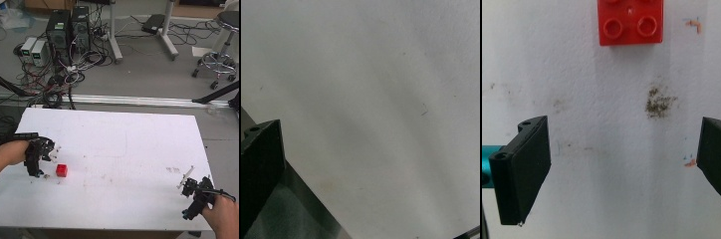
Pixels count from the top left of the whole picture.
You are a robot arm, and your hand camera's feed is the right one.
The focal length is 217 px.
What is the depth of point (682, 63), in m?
0.143
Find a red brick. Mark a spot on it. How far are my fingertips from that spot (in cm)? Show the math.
Where the fingertips would meet: pixel (620, 133), depth: about 11.4 cm
Red brick: pixel (630, 23), depth: about 10.3 cm
Ahead = object depth - fingertip depth = 10.3 - 11.4 = -1.1 cm
Right of the fingertips: about 0.4 cm
Down from the fingertips: about -5.4 cm
Straight-line distance = sqrt(ahead^2 + right^2 + down^2) = sqrt((-1.1)^2 + 0.4^2 + (-5.4)^2) = 5.5 cm
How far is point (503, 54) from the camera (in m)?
0.157
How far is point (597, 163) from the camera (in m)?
0.174
